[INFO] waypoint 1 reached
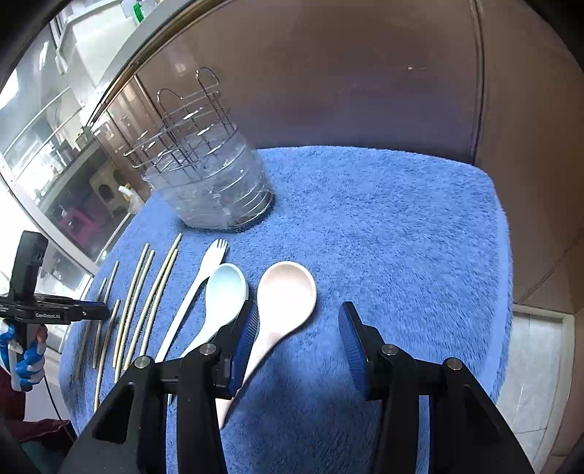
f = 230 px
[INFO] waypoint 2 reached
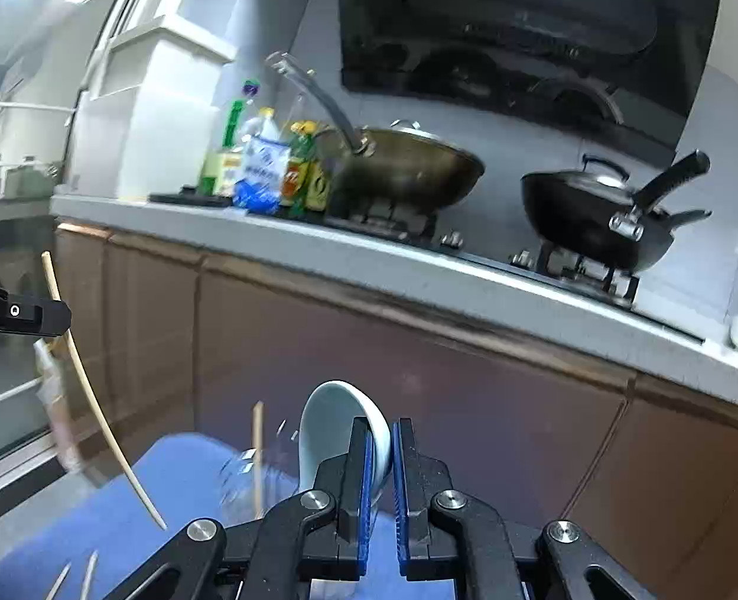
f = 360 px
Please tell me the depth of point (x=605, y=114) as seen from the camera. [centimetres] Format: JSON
{"estimate_cm": 65.1}
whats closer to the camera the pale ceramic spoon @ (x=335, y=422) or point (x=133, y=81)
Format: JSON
{"estimate": "pale ceramic spoon @ (x=335, y=422)"}
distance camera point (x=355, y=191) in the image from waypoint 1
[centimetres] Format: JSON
{"estimate_cm": 22.5}
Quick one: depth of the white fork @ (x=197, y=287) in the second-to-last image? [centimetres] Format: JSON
{"estimate_cm": 20.2}
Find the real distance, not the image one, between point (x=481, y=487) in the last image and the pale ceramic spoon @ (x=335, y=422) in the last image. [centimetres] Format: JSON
{"estimate_cm": 34.7}
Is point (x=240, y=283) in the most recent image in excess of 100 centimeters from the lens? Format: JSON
{"estimate": false}
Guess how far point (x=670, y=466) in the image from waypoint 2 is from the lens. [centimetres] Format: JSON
{"estimate_cm": 30.5}
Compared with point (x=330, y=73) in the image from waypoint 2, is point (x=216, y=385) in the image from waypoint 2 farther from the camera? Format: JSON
{"estimate": false}
